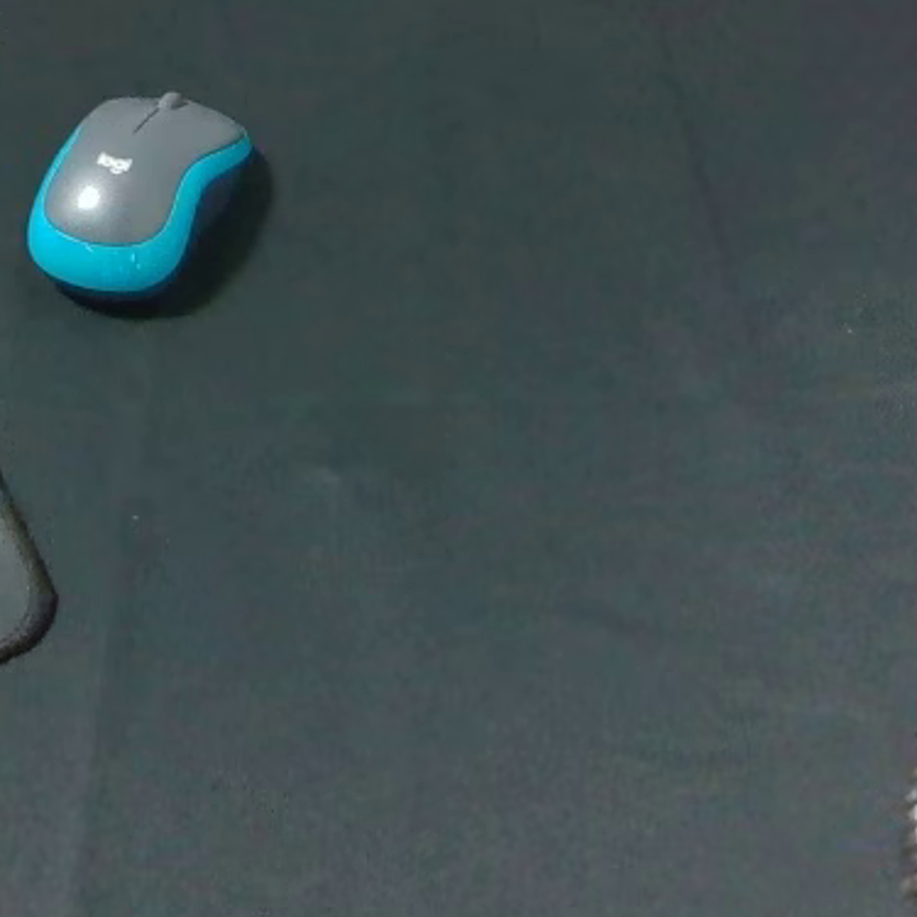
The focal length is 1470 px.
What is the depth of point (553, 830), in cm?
38.0
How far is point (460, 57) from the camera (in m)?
0.592
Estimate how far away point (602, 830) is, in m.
0.380
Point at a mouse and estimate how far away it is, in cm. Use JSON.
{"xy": [145, 172], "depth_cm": 48.9}
